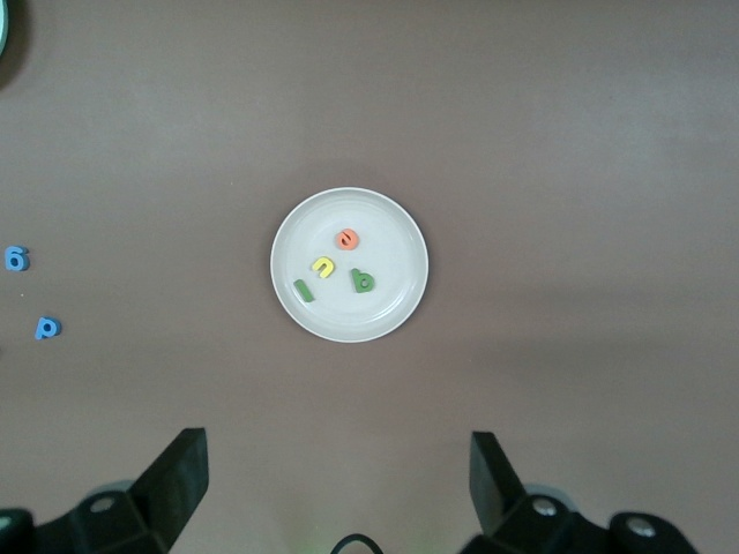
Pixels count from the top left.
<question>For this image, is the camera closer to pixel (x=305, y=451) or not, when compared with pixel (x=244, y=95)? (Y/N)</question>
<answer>N</answer>
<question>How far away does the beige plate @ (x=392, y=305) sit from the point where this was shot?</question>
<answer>58.8 cm</answer>
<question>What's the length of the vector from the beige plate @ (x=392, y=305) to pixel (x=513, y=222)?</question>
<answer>18.9 cm</answer>
